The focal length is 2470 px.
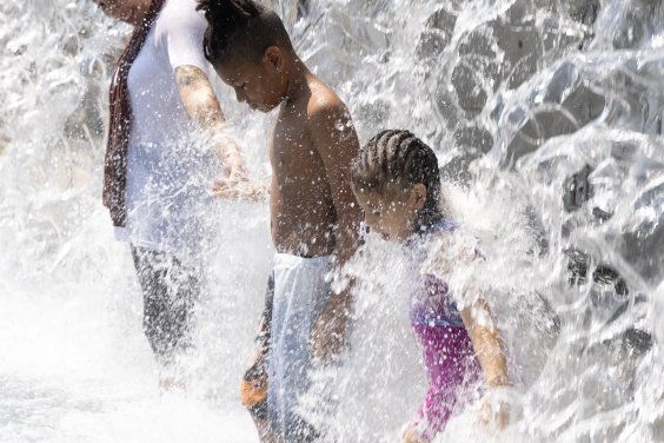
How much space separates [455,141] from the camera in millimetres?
9433

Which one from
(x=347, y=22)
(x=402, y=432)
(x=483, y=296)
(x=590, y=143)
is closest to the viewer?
(x=483, y=296)

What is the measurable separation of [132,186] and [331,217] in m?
1.56

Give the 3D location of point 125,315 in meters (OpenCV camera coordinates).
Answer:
(-0.82, 0.37, 9.88)

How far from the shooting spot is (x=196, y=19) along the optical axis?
6.86m

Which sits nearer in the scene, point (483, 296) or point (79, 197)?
point (483, 296)

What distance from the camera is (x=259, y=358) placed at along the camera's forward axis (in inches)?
247

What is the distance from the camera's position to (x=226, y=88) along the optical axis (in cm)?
983

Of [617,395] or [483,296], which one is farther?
[617,395]

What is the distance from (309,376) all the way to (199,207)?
1.35 m

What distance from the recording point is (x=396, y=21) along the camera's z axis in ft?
29.9

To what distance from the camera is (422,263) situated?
5131 mm

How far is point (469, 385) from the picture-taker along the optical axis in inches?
202

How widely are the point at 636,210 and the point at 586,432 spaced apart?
37.0 inches

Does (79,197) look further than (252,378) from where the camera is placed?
Yes

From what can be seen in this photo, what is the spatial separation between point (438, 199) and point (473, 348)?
0.38 meters

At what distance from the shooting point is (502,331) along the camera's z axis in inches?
205

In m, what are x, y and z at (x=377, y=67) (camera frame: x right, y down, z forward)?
(0.17, -0.56, 9.04)

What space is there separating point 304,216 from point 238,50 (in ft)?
1.38

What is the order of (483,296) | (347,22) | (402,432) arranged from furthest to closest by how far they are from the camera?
(347,22)
(402,432)
(483,296)

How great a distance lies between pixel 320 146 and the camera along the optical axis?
5567 mm

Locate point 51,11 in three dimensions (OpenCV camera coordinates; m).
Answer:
(-1.55, -1.16, 13.67)

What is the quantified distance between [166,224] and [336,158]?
1621 mm
